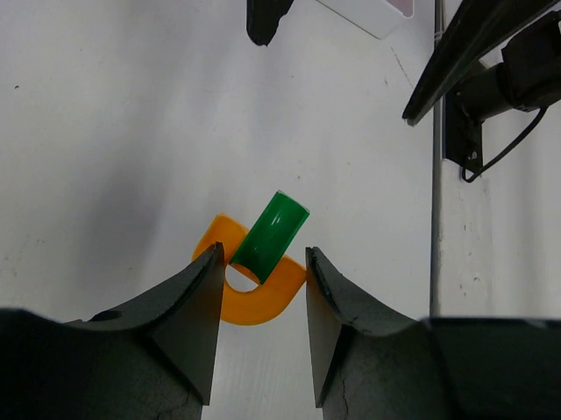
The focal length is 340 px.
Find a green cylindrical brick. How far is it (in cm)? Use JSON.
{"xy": [270, 231], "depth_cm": 13.1}
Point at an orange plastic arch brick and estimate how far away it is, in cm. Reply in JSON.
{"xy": [264, 303], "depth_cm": 14.7}
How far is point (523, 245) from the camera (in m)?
0.527
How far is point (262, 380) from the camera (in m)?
0.272
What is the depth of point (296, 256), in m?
0.310
